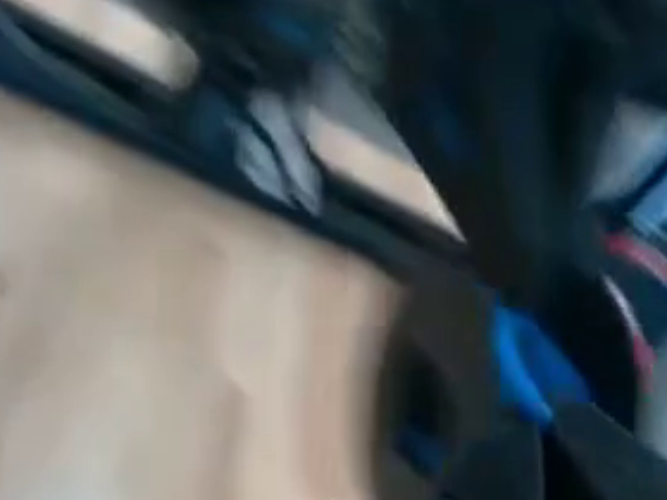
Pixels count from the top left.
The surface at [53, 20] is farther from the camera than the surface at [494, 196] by 40.2 cm.
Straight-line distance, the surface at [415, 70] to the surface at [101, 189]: 34.4 cm.
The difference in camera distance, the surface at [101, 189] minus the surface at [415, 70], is 30.7 cm.
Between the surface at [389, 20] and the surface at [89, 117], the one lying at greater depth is the surface at [89, 117].
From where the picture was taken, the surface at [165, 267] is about 46.5 cm away.
